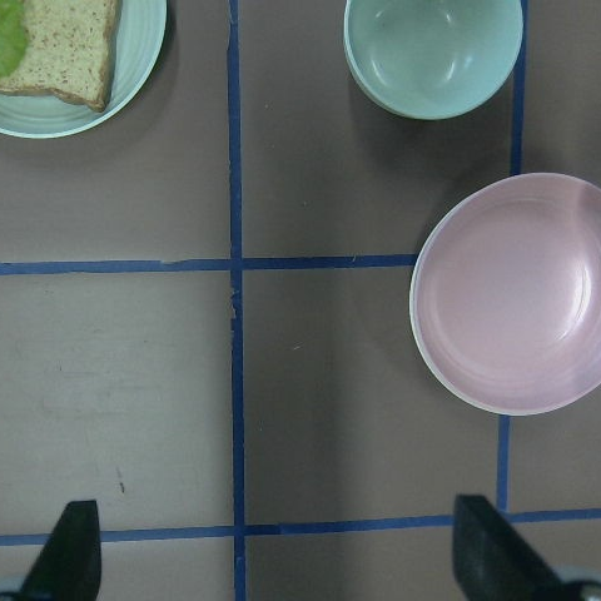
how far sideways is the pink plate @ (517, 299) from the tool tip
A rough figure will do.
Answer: right 24 cm
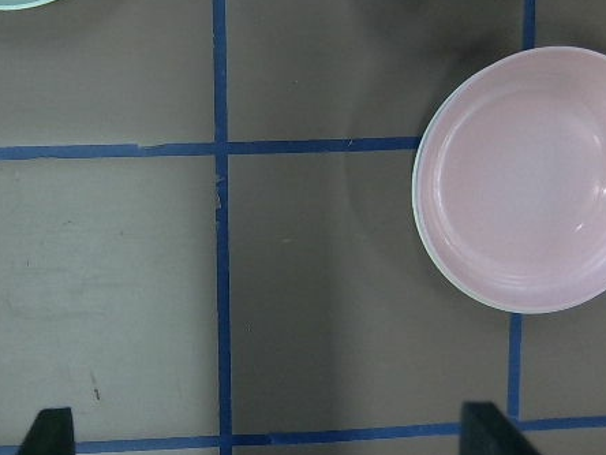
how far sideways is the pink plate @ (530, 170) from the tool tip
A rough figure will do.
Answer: right 23 cm
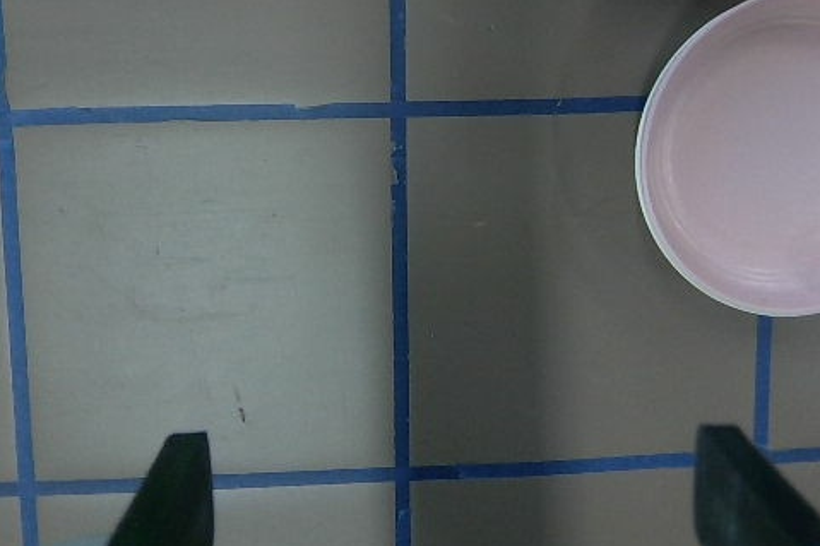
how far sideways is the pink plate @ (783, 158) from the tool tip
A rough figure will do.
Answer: right 24 cm
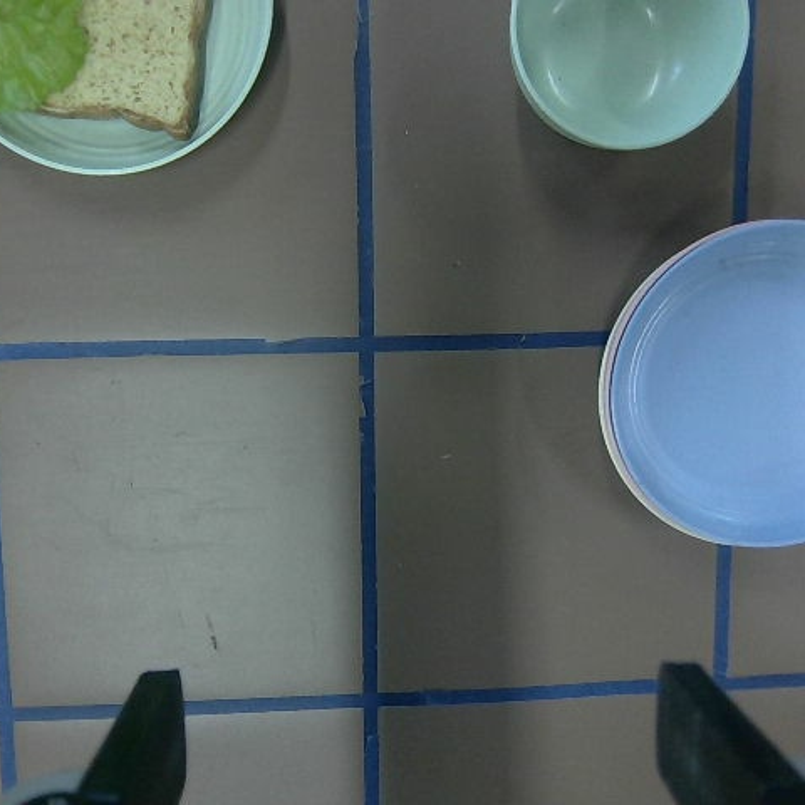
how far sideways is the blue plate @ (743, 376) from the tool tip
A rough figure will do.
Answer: right 24 cm
